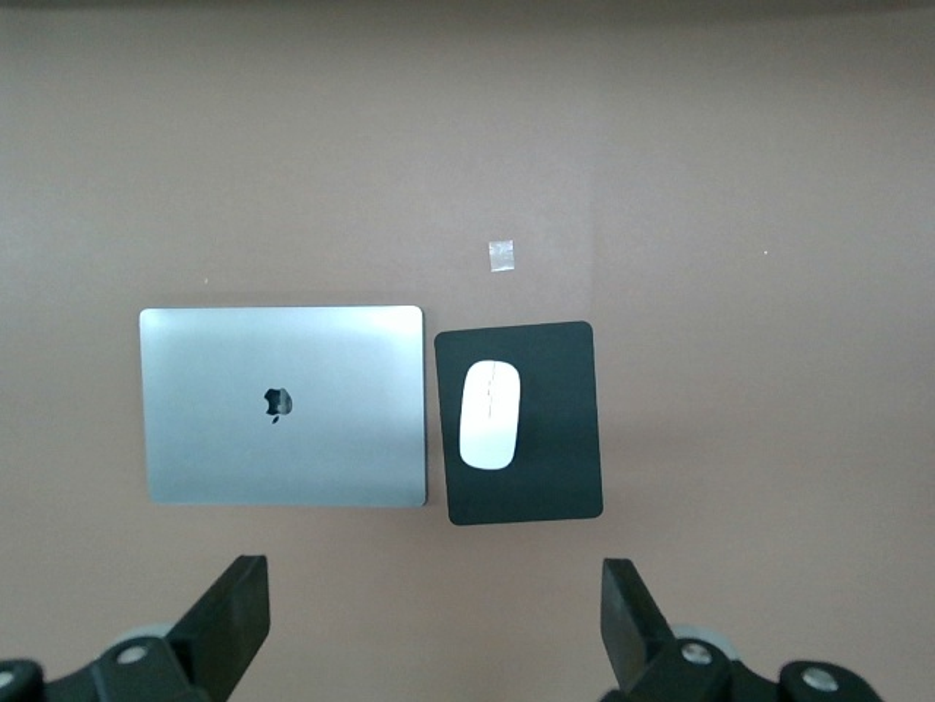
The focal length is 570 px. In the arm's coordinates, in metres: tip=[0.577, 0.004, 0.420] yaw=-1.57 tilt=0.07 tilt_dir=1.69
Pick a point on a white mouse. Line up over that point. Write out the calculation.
White mouse: at (491, 380)
Where the gripper would land: (491, 378)
Gap right in the image ~ 0.000 m
Gap up in the image ~ -0.002 m
Image right, in the arm's axes = (cos(yaw), sin(yaw)) = (cos(-1.57), sin(-1.57)) = (0.001, -1.000)
Image up, in the arm's axes = (-sin(yaw), cos(yaw)) = (1.000, 0.001)
Move = gap right * image right + gap up * image up = 0.000 * (0.001, -1.000) + (-0.002) * (1.000, 0.001) = (-0.002, 0.000) m
Target = tip + move = (0.577, 0.004) + (-0.002, 0.000) = (0.575, 0.004) m
Distance to move = sqrt((-0.002)**2 + 0.000**2) = 0.002 m
Lined up already (within 0.02 m)? 0.002 < 0.02, so yes
